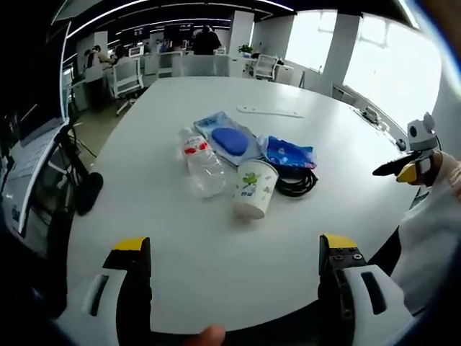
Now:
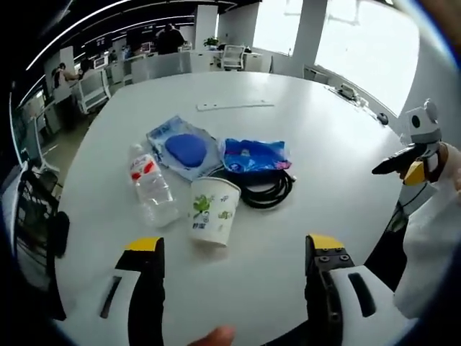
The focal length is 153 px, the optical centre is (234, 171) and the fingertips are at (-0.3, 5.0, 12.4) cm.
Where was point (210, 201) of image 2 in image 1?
[258, 177]
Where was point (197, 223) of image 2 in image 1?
[246, 192]
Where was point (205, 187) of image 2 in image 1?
[252, 167]
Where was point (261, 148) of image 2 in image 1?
[294, 149]
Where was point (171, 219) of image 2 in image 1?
[215, 192]
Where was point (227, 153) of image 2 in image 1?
[269, 147]
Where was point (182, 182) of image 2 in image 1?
[228, 165]
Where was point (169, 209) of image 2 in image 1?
[218, 182]
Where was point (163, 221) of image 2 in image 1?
[210, 193]
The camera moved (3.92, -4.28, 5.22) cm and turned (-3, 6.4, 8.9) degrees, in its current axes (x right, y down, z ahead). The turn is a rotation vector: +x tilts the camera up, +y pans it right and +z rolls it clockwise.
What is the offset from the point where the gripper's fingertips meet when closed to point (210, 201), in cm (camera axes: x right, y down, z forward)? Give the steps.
Same point in image 1: (258, 177)
Lens distortion: small
Corrected for the turn = (258, 177) rotated by (3, -6.4, -8.9) degrees = (241, 167)
Disparity in y = 167 - 201 = -34 px
Pixels from centre = 167 - 171 = -4 px
Depth = (focal length * move down - pixels from centre * move ahead) / disparity = (153 * (-4.28) - (-4) * 5.22) / (-34) = (-654.84 - (-20.88)) / (-34) = -633.96 / (-34) = 18.6 cm
Right of the camera: about -3.0 cm
Down from the camera: about 3.8 cm
From the fingertips = (right, down, depth) - fingertips = (-3.0, 3.8, 18.6) - (-0.3, 5.0, 12.4) = (-2.7, -1.2, 6.2) cm
Between the fingers? no
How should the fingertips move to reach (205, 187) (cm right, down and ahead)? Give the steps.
Same point in image 1: (252, 167)
Lens distortion: small
Corrected for the turn = (252, 167) rotated by (3, -6.4, -8.9) degrees = (233, 158)
Disparity in y = 158 - 187 = -29 px
Pixels from centre = 158 - 171 = -13 px
Depth = (focal length * move down - pixels from centre * move ahead) / disparity = (153 * (-4.28) - (-13) * 5.22) / (-29) = (-654.84 - (-67.86)) / (-29) = -586.98 / (-29) = 20.2 cm
Right of the camera = (x - centre x) * depth / focal length = (205 - 234) * 20.2 / 153 = -3.8 cm
Down from the camera = (y - centre y) * depth / focal length = (187 - 171) * 20.2 / 153 = 2.1 cm
From the fingertips = (right, down, depth) - fingertips = (-3.8, 2.1, 20.2) - (-0.3, 5.0, 12.4) = (-3.5, -2.9, 7.8) cm
Between the fingers? no
